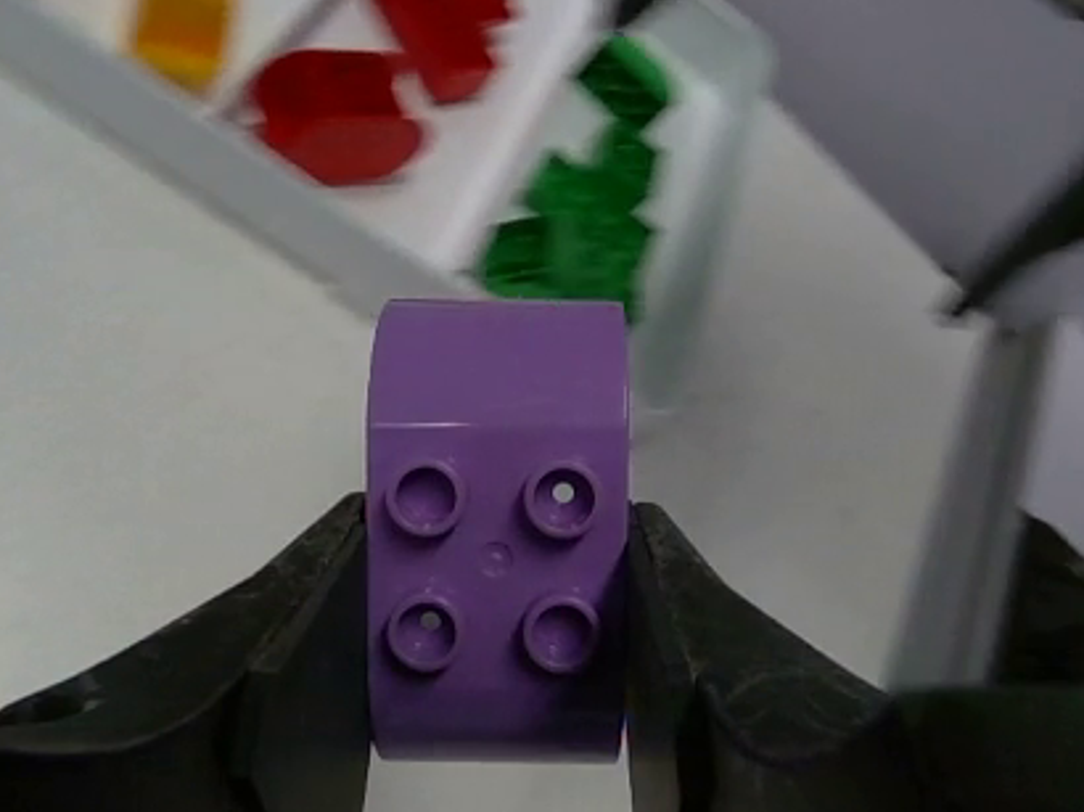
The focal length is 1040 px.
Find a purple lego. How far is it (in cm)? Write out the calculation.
Location: (498, 398)
Endpoints: (498, 302), (498, 757)
Size in pixels = 757 - 302 = 455 px
Real size: about 5.8 cm
Distance = focal length * real size / size in pixels = 1040 * 5.8 / 455 = 13.3 cm
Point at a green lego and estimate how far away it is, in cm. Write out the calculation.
Location: (622, 78)
Endpoints: (596, 50), (658, 112)
Size in pixels = sqrt((658 - 596)^2 + (112 - 50)^2) = 88 px
Real size: about 4.3 cm
Distance = focal length * real size / size in pixels = 1040 * 4.3 / 88 = 50.8 cm
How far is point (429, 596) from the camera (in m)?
0.124
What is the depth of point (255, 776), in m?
0.080
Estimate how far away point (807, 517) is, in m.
0.480
